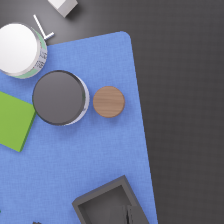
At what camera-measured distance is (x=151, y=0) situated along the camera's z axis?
378mm

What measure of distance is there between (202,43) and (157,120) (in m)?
0.136

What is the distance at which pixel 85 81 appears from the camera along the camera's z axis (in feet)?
1.277

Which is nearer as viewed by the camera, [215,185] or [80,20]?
[215,185]

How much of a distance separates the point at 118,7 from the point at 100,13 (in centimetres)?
2.9

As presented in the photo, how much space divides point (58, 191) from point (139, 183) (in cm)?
13.3

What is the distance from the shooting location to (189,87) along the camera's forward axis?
0.368 metres

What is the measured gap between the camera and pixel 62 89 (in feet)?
1.173

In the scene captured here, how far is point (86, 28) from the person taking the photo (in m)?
0.391

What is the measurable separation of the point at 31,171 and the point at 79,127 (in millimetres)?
109

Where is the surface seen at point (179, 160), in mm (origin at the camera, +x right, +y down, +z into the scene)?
(104, 75, 369)

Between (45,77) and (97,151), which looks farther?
(97,151)

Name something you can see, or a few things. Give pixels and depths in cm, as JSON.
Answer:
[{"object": "can", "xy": [60, 98], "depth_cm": 35.8}, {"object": "cylinder", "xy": [108, 101], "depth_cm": 36.1}, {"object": "hex key", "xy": [42, 29], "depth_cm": 39.5}, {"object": "tile", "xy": [8, 120], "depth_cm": 39.5}, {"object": "tray", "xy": [104, 201], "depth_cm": 37.9}]

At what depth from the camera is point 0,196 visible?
0.405 meters

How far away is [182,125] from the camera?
369 millimetres

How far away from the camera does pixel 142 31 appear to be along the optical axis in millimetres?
379

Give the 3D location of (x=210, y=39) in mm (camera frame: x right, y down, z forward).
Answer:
(148, -110, 366)

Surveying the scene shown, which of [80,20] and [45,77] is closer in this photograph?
[45,77]
